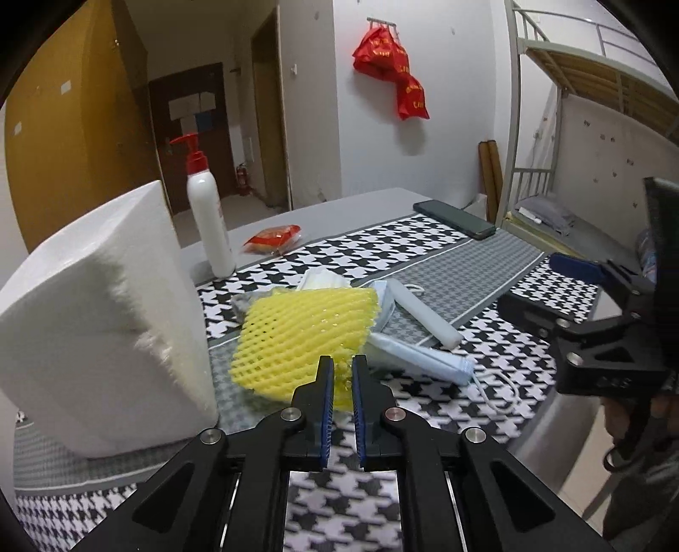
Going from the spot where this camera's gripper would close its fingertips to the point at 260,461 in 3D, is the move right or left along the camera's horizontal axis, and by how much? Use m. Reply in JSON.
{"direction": "left", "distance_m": 0.021}

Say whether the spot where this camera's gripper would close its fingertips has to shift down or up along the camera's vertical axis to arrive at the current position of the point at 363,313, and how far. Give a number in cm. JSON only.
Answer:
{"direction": "up", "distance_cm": 2.5}

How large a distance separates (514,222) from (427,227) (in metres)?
1.14

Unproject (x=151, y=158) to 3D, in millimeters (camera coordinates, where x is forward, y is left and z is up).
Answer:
(2102, 2192, 1574)

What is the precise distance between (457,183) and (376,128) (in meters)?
0.92

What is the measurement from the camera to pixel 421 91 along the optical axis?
111.0 centimetres

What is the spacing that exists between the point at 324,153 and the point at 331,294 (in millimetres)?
1480

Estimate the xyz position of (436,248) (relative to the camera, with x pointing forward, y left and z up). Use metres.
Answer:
(0.373, -0.143, 0.071)

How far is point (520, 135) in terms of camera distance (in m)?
1.50

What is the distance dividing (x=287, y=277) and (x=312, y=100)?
1.46 metres

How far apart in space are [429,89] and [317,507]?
191.1cm

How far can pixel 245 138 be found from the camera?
2741 mm

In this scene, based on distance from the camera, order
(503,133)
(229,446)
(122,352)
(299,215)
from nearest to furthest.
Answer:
(229,446) → (122,352) → (299,215) → (503,133)

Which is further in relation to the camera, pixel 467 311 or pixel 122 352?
pixel 467 311

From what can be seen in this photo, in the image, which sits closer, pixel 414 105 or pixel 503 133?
pixel 414 105

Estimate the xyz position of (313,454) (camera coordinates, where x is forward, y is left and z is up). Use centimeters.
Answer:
(6.3, 0.8, -4.4)

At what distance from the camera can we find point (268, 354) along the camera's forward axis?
0.473 feet

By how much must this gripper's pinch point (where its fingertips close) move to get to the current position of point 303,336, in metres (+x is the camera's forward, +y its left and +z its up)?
(0.008, 0.020, 0.013)

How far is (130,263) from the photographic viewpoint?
0.332ft

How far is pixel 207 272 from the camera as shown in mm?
350

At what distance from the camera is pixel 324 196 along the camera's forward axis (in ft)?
5.12

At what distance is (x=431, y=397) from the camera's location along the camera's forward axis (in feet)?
0.62

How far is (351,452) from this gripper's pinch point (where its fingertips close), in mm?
81

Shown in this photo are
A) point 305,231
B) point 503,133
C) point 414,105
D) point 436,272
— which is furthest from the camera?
point 503,133

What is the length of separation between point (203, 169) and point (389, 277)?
27.1cm

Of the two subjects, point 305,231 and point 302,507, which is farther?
point 305,231

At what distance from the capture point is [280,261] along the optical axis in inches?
14.04
